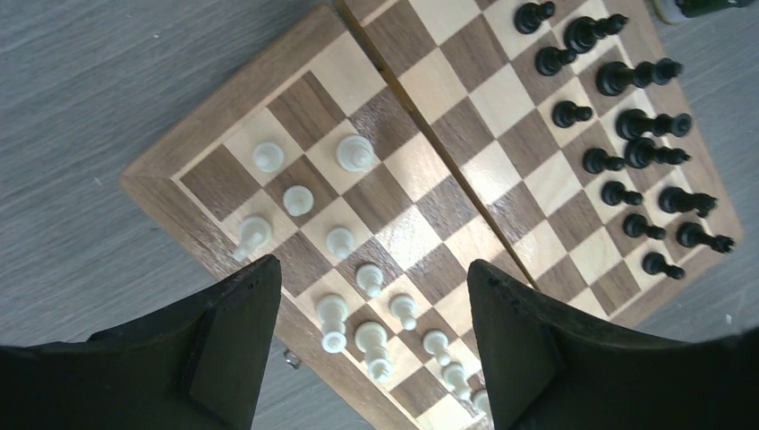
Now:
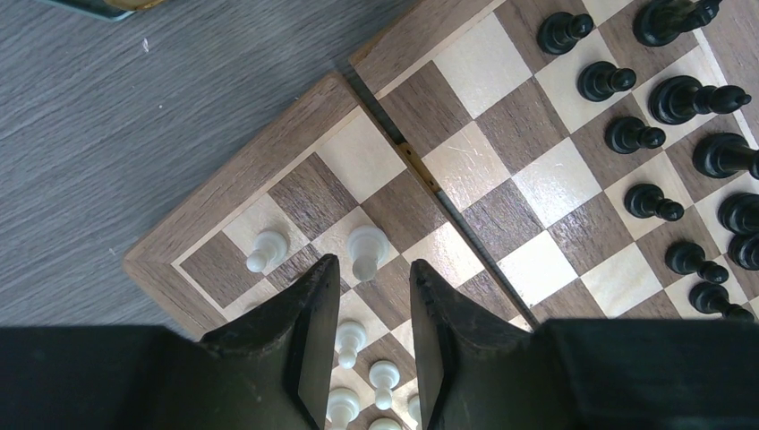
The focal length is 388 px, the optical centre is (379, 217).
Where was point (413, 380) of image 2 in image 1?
[394, 282]
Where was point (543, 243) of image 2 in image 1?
[495, 151]
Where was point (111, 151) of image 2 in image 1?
[103, 79]
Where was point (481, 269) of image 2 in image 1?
[447, 174]
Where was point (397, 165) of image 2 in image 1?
[379, 83]
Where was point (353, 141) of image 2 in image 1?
[343, 61]
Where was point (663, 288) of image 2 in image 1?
[583, 188]
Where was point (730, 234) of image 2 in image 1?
[625, 142]
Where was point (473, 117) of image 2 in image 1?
[438, 44]
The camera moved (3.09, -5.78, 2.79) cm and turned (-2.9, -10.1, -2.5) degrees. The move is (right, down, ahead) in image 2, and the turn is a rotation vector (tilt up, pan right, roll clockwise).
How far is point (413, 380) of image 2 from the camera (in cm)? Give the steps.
Match in image 1: (394, 282)
Lens distortion: small
Corrected for the turn = (394, 282) rotated by (2.9, 10.1, 2.5) degrees = (461, 265)
Disparity in y = 265 - 380 = -115 px
Pixels from centre = 265 - 217 = 48 px
Depth = (focal length * move down - pixels from centre * move ahead) / disparity = (388 * (-5.78) - 48 * 2.79) / (-115) = (-2242.64 - 133.92) / (-115) = -2376.56 / (-115) = 20.7 cm
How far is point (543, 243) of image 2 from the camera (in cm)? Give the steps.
Match in image 1: (495, 151)
Lens distortion: small
Corrected for the turn = (495, 151) rotated by (2.9, 10.1, 2.5) degrees = (580, 132)
Disparity in y = 132 - 243 = -111 px
Pixels from centre = 132 - 217 = -85 px
Depth = (focal length * move down - pixels from centre * move ahead) / disparity = (388 * (-5.78) - (-85) * 2.79) / (-111) = (-2242.64 - (-237.15)) / (-111) = -2005.49 / (-111) = 18.1 cm
